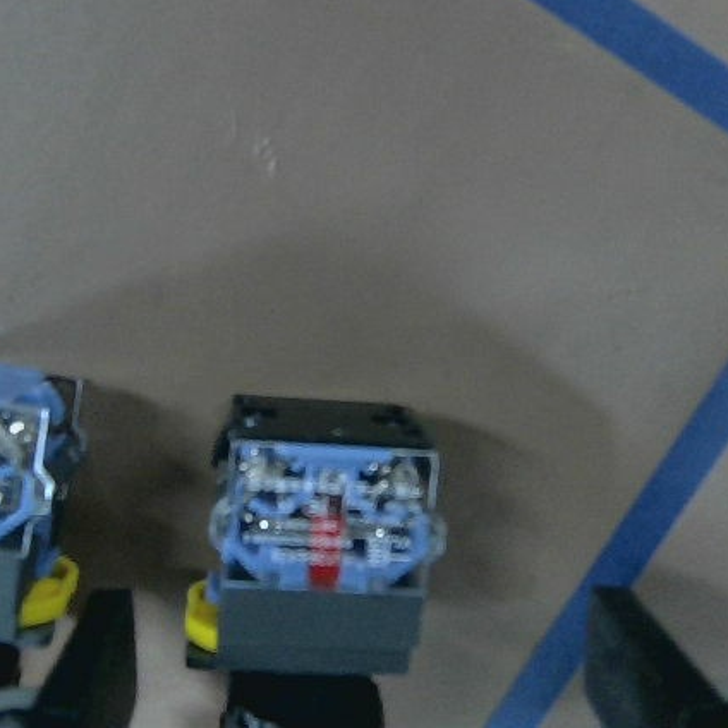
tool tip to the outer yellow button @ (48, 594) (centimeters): 6.4
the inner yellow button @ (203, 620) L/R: left
